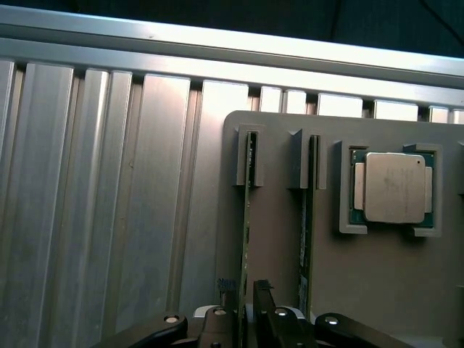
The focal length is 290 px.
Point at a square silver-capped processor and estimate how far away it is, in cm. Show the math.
Location: (395, 175)
Edges: (394, 222), (395, 153)
Apparent size = √((395 − 394)² + (222 − 153)²) = 69 px
Physical size ≈ 4.2 cm
Depth = focal length × physical size / apparent size = 290 × 4.2 / 69 = 17.7 cm
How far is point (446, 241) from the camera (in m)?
0.186
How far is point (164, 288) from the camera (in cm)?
18.6
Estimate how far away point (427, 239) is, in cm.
18.6
